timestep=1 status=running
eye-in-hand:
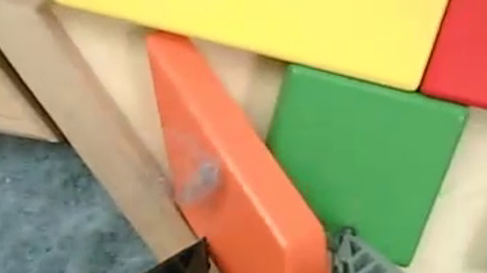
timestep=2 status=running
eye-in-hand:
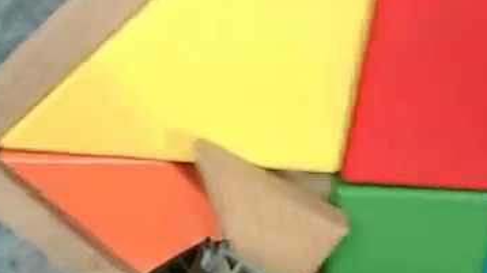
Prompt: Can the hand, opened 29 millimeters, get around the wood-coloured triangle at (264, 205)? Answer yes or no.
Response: Yes

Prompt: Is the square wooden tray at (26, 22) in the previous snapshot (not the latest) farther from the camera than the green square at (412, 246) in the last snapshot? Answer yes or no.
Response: No

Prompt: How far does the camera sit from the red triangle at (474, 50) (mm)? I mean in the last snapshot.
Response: 111 millimeters

